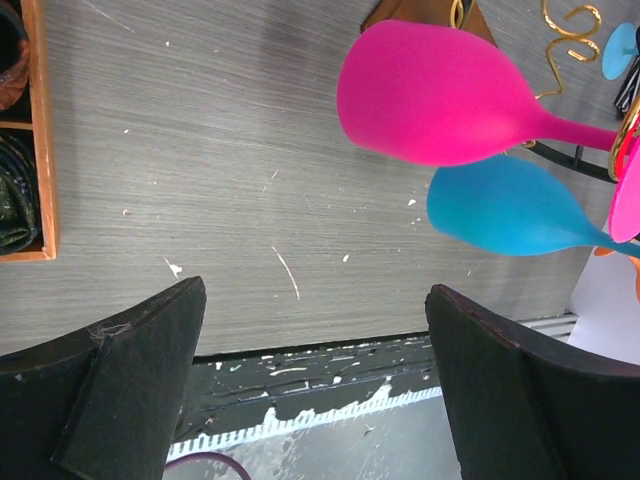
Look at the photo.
**How far away from the viewer does the spot at pixel (203, 251) sit (cm)? Answer in a sentence.**
The distance between the lens and the spot at pixel (203, 251) is 37.0 cm.

**depth of the spot at pixel (252, 397)
I need it in cm. Answer in a sentence.**
Looking through the camera, the spot at pixel (252, 397) is about 46.7 cm away.

**Quick one: how much further out is the spot at pixel (496, 235) than the spot at pixel (546, 433) (cm)? Answer in a sentence.**
The front-to-back separation from the spot at pixel (546, 433) back to the spot at pixel (496, 235) is 22.2 cm.

**Depth of the spot at pixel (216, 317) from the viewer (cm)? Answer in a sentence.**
The estimated depth of the spot at pixel (216, 317) from the camera is 40.3 cm.

